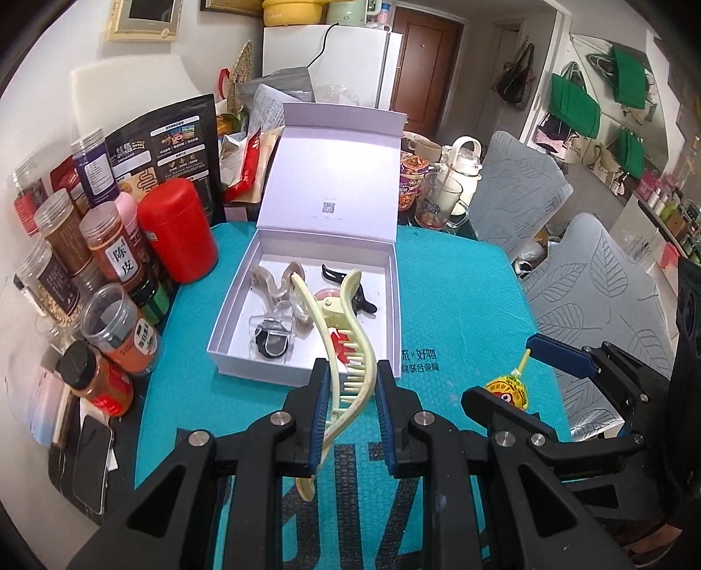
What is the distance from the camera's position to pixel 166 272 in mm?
405

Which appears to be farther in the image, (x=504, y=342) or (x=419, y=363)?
(x=504, y=342)

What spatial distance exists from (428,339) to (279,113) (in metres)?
0.543

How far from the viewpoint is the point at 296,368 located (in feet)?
0.900

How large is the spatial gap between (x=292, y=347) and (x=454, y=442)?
30.1 cm

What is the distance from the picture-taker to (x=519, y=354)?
372mm

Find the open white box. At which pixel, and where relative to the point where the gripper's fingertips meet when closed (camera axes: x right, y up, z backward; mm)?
[246, 366], offset (-118, -46, -155)

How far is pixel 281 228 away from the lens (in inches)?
15.95

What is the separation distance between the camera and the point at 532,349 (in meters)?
0.160

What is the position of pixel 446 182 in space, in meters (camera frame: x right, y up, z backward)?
(0.206, 0.242, -0.507)

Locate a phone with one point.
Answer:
[92, 465]

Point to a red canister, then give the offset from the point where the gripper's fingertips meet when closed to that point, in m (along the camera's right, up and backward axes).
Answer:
[178, 229], offset (-0.244, 0.130, -0.190)

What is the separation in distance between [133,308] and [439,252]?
1.668ft

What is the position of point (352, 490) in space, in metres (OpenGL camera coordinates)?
(0.003, -0.215, -0.243)

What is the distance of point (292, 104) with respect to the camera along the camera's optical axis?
0.385 metres

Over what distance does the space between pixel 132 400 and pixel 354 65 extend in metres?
1.139

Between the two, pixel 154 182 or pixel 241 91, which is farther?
pixel 241 91

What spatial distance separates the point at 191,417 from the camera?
0.268 meters

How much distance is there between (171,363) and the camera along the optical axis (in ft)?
1.009

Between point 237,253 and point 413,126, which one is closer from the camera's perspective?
point 237,253

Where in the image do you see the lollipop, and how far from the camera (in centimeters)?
[508,390], 11.1 centimeters
